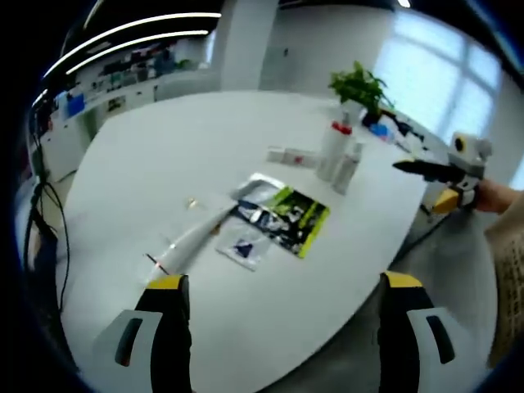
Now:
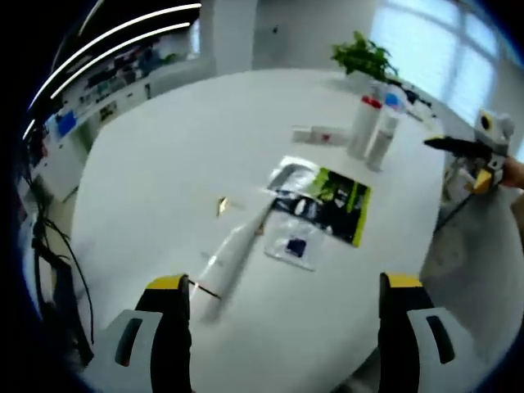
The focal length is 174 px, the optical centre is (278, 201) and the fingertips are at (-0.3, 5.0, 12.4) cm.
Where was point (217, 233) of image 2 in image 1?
[179, 225]
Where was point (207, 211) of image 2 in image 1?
[176, 207]
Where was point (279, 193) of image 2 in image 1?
[240, 203]
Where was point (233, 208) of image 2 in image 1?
[198, 207]
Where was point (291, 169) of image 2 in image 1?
[257, 184]
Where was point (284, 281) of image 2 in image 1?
[228, 275]
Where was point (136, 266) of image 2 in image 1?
[111, 243]
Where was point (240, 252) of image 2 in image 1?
[194, 244]
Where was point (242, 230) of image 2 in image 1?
[199, 227]
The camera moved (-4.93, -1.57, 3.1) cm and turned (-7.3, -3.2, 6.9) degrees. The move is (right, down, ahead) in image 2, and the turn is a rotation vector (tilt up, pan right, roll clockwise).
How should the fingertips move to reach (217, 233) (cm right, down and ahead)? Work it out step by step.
Same point in image 1: (179, 225)
Lens distortion: too large to triangulate
Estimated depth ≈ 18.8 cm
Right of the camera ≈ -7.0 cm
Down from the camera ≈ 3.6 cm
Offset = (right, down, depth) - fingertips = (-7.0, 3.6, 18.8) - (-0.3, 5.0, 12.4) = (-6.7, -1.4, 6.4) cm
Would the fingertips close on that exact spot? no
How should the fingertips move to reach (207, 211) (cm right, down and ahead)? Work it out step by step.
Same point in image 1: (176, 207)
Lens distortion: too large to triangulate
Estimated depth ≈ 22.7 cm
Right of the camera ≈ -9.8 cm
Down from the camera ≈ 1.4 cm
Offset = (right, down, depth) - fingertips = (-9.8, 1.4, 22.7) - (-0.3, 5.0, 12.4) = (-9.5, -3.6, 10.3) cm
Would the fingertips close on that exact spot? no
